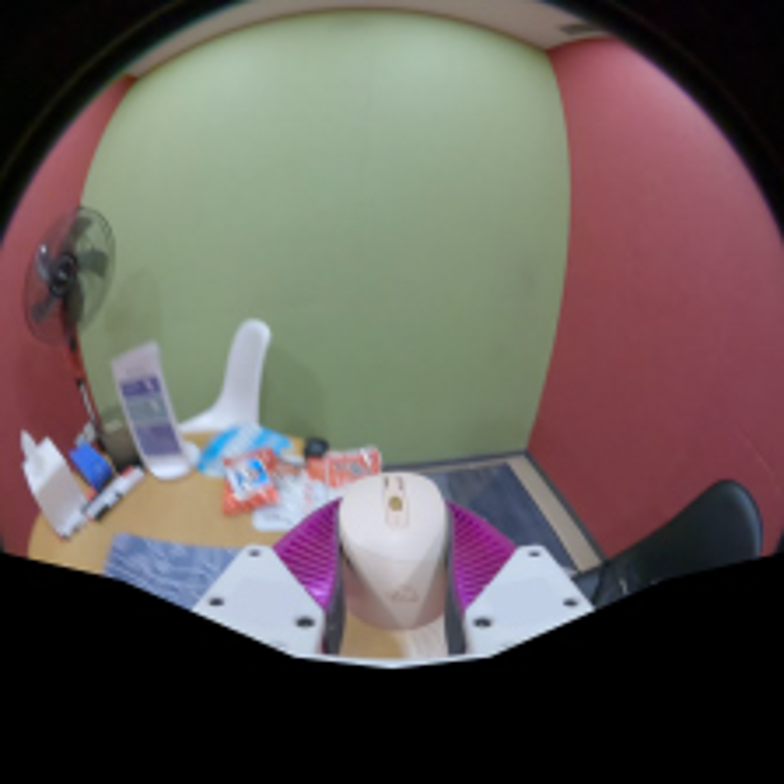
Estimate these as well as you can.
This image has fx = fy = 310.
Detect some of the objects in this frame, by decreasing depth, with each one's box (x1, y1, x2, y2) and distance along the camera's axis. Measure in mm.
white chair: [178, 318, 273, 434]; 821 mm
blue plastic packet: [196, 424, 294, 476]; 445 mm
orange snack packet: [308, 448, 382, 486]; 438 mm
orange snack packet: [224, 448, 280, 514]; 375 mm

